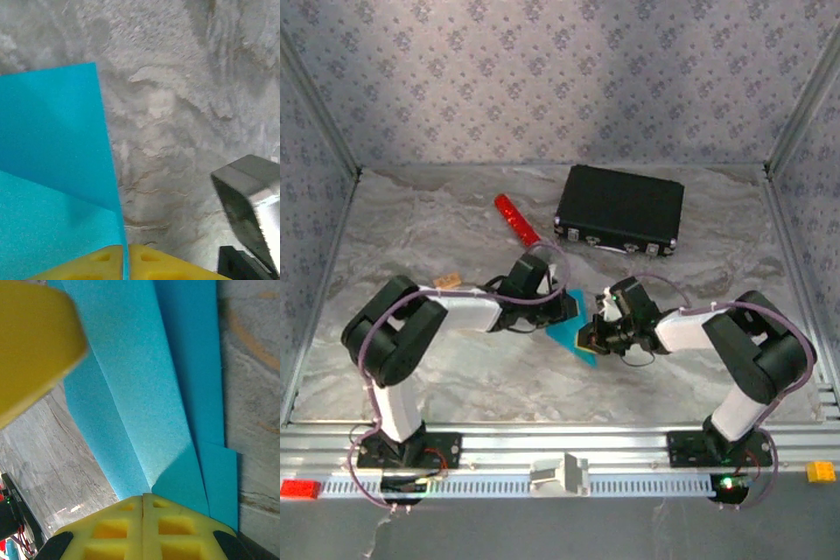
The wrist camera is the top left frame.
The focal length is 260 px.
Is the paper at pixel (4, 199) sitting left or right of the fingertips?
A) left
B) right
A
